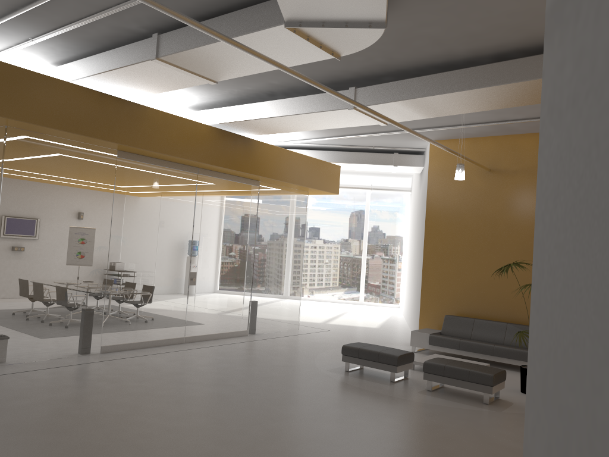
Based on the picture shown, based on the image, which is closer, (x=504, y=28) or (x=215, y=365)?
(x=504, y=28)

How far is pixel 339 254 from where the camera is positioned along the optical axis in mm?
19930

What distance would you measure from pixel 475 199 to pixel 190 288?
608cm

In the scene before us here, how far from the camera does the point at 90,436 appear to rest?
4912 millimetres

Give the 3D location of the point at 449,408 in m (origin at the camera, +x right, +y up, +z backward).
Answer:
(1.84, -2.28, -6.69)

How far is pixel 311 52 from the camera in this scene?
598cm

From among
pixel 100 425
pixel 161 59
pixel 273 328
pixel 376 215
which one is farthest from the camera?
pixel 376 215

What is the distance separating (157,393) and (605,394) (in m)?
5.31

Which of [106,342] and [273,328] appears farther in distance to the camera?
[273,328]

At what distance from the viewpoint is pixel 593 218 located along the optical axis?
2.67 meters

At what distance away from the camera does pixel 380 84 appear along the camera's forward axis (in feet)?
24.7

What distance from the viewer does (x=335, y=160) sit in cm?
1317

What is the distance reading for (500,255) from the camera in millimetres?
10621

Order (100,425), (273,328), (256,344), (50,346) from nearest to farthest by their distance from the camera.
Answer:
(100,425), (50,346), (256,344), (273,328)

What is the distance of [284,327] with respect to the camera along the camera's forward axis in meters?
12.1

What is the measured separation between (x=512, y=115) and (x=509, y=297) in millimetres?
3570

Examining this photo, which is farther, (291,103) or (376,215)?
(376,215)

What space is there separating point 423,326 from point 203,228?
522 centimetres

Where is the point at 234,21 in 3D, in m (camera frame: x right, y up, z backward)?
(-0.76, 2.25, -5.72)

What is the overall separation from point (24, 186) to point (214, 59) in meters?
3.35

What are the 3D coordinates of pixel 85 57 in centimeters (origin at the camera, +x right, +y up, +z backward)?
(-325, 254, -784)

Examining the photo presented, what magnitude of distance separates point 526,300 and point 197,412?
23.3 feet

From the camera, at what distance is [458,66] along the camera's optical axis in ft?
23.5
